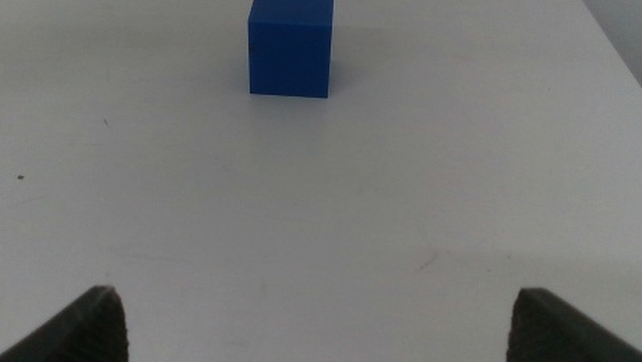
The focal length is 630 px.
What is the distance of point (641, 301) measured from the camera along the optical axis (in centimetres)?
30.1

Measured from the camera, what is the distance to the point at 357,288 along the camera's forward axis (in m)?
0.296

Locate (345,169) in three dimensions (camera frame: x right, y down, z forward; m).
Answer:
(0.014, -0.006, 0.362)

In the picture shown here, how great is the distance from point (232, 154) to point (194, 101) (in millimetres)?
62

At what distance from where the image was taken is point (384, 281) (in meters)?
0.300

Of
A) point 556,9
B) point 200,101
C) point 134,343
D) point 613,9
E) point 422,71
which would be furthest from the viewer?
point 613,9

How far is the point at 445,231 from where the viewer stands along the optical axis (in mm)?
328

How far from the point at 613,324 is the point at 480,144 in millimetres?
135

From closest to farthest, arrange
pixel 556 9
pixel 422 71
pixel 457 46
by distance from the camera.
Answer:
pixel 422 71, pixel 457 46, pixel 556 9

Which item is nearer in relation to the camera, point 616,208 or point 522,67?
point 616,208

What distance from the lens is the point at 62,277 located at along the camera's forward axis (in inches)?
11.39

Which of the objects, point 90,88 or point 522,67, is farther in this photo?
point 522,67

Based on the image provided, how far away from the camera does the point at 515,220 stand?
0.338 m

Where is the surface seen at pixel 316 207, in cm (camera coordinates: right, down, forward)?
(-0.3, 1.4, 33.6)

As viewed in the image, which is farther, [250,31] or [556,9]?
[556,9]

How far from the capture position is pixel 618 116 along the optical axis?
1.383 ft

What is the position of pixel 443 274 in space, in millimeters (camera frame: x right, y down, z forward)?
(58, 44, 306)

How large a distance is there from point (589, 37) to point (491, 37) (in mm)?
79

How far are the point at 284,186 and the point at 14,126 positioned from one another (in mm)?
170

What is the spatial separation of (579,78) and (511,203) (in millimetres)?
159

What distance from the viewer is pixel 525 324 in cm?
11.4

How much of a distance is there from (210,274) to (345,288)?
64mm

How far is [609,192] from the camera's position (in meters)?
0.361
